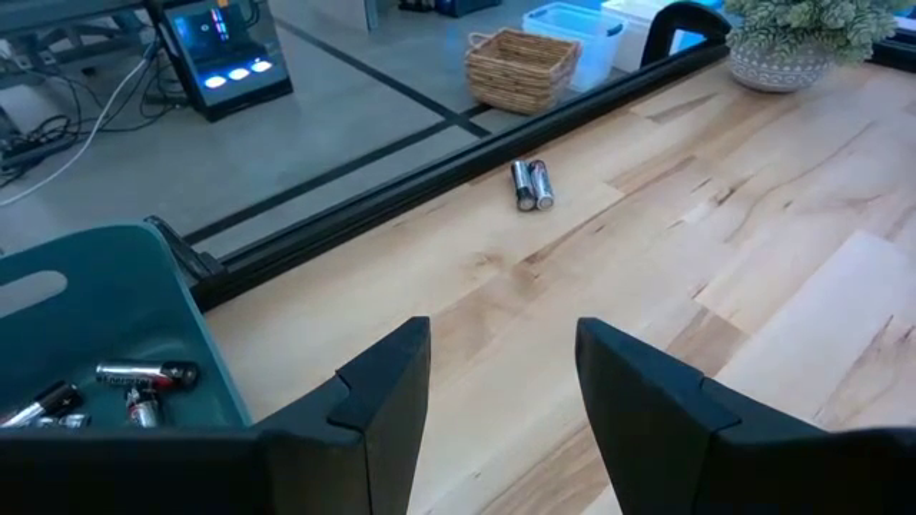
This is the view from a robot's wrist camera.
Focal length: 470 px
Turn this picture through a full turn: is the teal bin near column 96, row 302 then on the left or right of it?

left

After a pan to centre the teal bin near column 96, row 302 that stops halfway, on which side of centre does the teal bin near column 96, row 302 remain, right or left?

left

